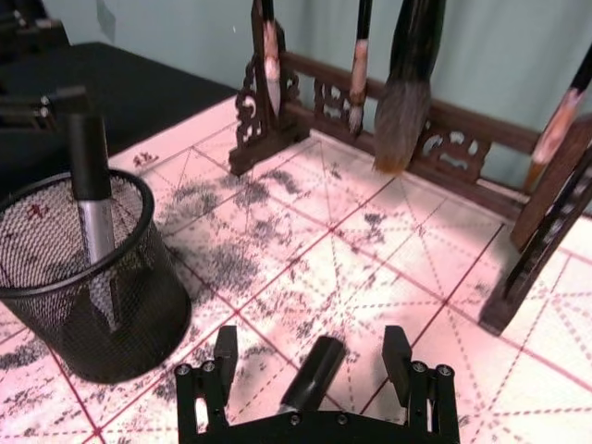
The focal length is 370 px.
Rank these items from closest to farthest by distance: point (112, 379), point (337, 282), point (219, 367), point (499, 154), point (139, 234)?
point (219, 367) → point (139, 234) → point (112, 379) → point (337, 282) → point (499, 154)

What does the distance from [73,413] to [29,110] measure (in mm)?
194

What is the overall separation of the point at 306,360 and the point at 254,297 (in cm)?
6.5

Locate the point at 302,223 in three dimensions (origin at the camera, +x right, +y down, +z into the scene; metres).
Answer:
(0.007, 0.001, 0.306)

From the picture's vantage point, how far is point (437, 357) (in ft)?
0.714

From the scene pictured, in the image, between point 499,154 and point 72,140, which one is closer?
point 72,140

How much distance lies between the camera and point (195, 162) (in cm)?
38.0

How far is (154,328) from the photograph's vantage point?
0.683ft

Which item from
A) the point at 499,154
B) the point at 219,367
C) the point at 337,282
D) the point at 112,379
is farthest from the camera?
the point at 499,154

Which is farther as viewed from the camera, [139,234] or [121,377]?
[121,377]

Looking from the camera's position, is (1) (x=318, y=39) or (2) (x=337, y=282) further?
(1) (x=318, y=39)

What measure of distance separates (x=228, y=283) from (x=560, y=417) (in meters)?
0.210

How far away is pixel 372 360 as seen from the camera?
0.218 meters

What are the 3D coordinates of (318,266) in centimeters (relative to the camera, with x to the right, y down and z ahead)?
(1.8, 3.3, 27.1)

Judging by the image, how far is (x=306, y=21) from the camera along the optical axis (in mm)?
387

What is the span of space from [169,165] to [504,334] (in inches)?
12.93

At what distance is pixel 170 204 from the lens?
0.332 m

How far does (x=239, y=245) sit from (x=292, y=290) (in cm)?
6.2

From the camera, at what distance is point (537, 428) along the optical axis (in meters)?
0.188

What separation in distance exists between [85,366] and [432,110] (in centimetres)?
25.5

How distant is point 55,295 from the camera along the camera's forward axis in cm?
15.5

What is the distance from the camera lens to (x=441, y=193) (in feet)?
1.067

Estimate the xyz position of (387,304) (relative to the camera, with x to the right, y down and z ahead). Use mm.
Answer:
(63, 56, 245)
